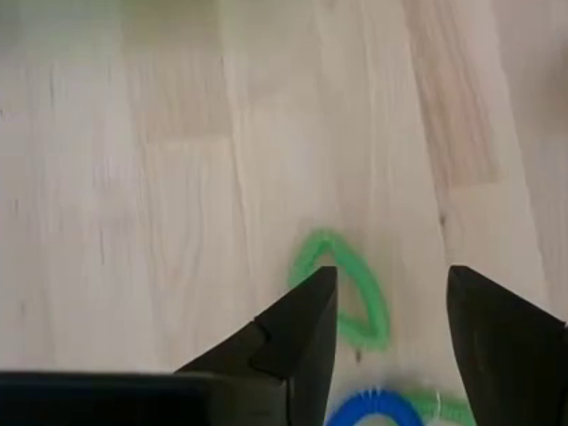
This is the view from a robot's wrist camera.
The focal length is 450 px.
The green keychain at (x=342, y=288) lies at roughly 0.206 m from the camera.
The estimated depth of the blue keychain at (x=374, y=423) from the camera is 0.197 m.
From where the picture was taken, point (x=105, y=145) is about 0.223 m away.
